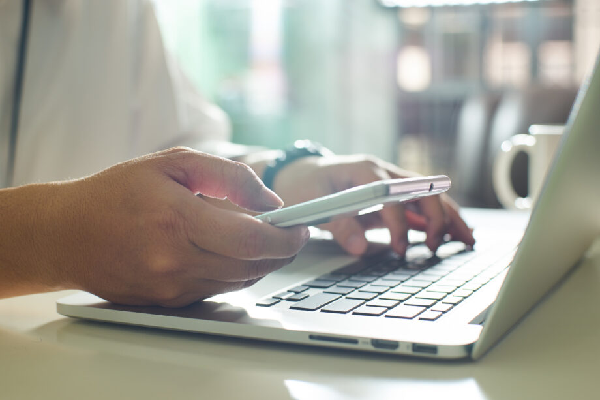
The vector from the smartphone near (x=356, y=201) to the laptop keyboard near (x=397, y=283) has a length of 138 millimetres.
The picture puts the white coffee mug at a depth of 902 millimetres.
